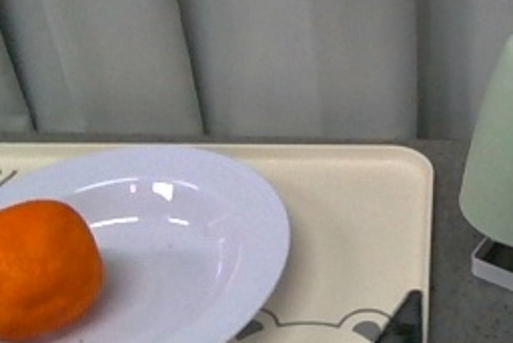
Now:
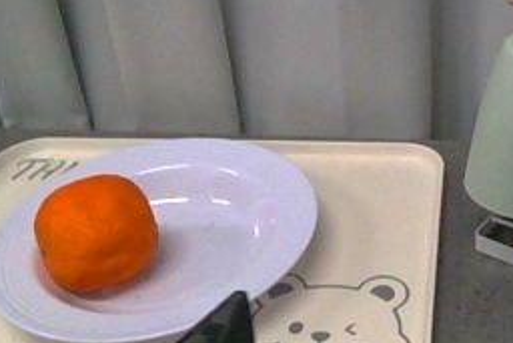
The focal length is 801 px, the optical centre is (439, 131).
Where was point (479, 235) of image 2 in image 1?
[477, 258]
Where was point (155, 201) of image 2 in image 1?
[100, 224]
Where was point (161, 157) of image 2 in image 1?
[108, 169]
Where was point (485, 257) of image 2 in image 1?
[484, 283]
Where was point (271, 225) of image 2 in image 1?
[237, 251]
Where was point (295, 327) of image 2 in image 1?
out of view
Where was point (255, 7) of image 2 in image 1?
out of view
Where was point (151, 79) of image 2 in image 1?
[98, 76]
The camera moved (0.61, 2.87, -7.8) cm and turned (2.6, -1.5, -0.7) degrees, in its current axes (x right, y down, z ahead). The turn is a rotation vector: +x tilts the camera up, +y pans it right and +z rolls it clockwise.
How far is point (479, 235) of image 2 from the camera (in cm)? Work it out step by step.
In image 1: (477, 258)
Lens distortion: small
With the camera's turn undone = (477, 258) rotated by (-2.6, 1.5, 0.7) degrees = (497, 296)
Parallax in y = 296 - 235 = 61 px
Pixels from centre = 296 - 131 = 165 px
Depth = (focal length * move down - pixels from centre * move ahead) / parallax = (801 * 2.87 - 165 * (-7.8)) / 61 = (2298.87 - (-1287)) / 61 = 3585.87 / 61 = 58.8 cm
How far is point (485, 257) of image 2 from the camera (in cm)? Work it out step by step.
In image 1: (484, 283)
Lens distortion: small
With the camera's turn undone = (484, 283) rotated by (-2.6, 1.5, 0.7) degrees = (504, 322)
Parallax in y = 322 - 257 = 65 px
Pixels from centre = 322 - 131 = 191 px
Depth = (focal length * move down - pixels from centre * move ahead) / parallax = (801 * 2.87 - 191 * (-7.8)) / 65 = (2298.87 - (-1489.8)) / 65 = 3788.67 / 65 = 58.3 cm
